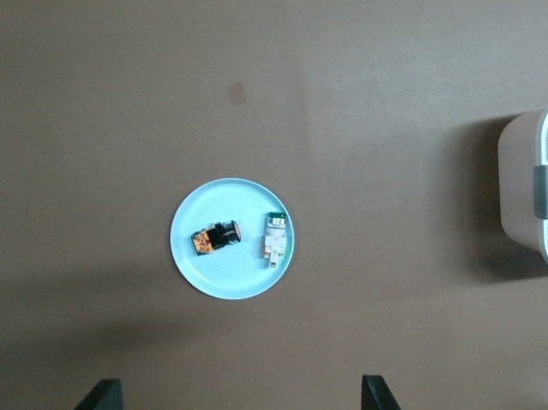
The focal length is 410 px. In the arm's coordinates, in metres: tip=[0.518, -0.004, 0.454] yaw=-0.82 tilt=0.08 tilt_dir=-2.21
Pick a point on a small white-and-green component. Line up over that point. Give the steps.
Small white-and-green component: at (274, 239)
Where the gripper would land: (259, 224)
Gap right in the picture ≈ 0.020 m
Gap up in the picture ≈ -0.018 m
Picture right, in the arm's axes = (cos(yaw), sin(yaw)) = (cos(-0.82), sin(-0.82)) = (0.682, -0.731)
Picture up, in the arm's axes = (-sin(yaw), cos(yaw)) = (0.731, 0.682)
Move = gap right × picture right + gap up × picture up = 0.020 × (0.682, -0.731) + (-0.018) × (0.731, 0.682) = (0.000, -0.027) m
New position = tip + move = (0.518, -0.004) + (0.000, -0.027) = (0.518, -0.031) m
Length of the move = √(0.000² + (-0.027)²) = 0.027 m
Lined up already (within 0.02 m)? 0.027 ≥ 0.02, so no
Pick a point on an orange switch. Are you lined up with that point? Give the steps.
Orange switch: at (216, 237)
Where the gripper would land: (259, 224)
Gap right in the picture ≈ -0.063 m
Gap up in the picture ≈ -0.013 m
Picture right, in the arm's axes = (cos(yaw), sin(yaw)) = (cos(-0.82), sin(-0.82)) = (0.682, -0.731)
Picture up, in the arm's axes = (-sin(yaw), cos(yaw)) = (0.731, 0.682)
Move = gap right × picture right + gap up × picture up = -0.063 × (0.682, -0.731) + (-0.013) × (0.731, 0.682) = (-0.052, 0.037) m
New position = tip + move = (0.518, -0.004) + (-0.052, 0.037) = (0.466, 0.033) m
Length of the move = √((-0.052)² + 0.037²) = 0.064 m
Lined up (within 0.02 m)? 0.064 ≥ 0.02, so no
